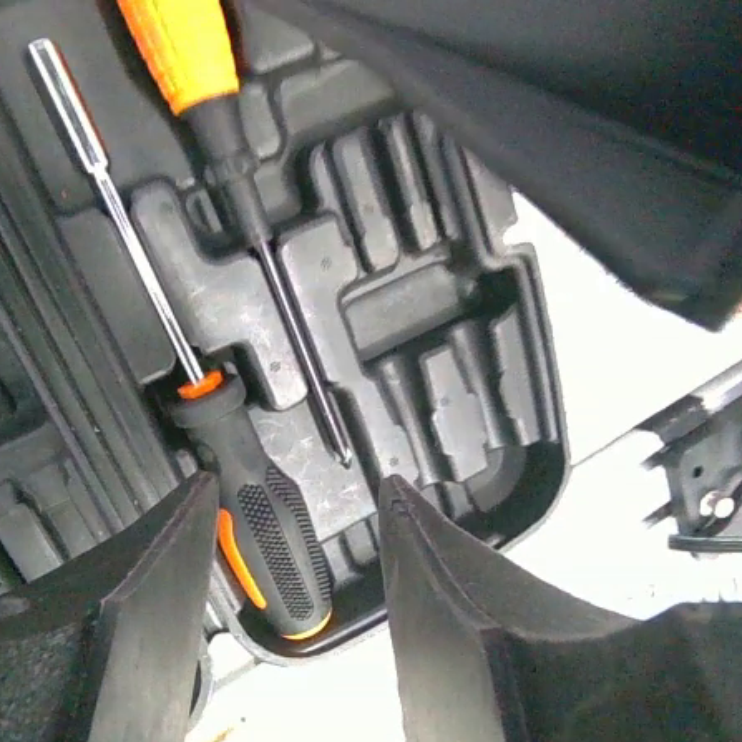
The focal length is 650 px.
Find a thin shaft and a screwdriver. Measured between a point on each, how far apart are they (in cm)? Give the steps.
Thin shaft: pixel (291, 314), depth: about 20.7 cm
Screwdriver: pixel (268, 540), depth: about 21.5 cm
Difference across the image: about 7.4 cm
Depth difference = 21.5 - 20.7 = 0.8 cm
Total distance = sqrt(difference across the image^2 + depth difference^2) = sqrt(7.4^2 + 0.8^2) = 7.4 cm
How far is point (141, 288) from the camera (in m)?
0.189
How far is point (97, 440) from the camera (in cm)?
19.8
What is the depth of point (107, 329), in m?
0.185
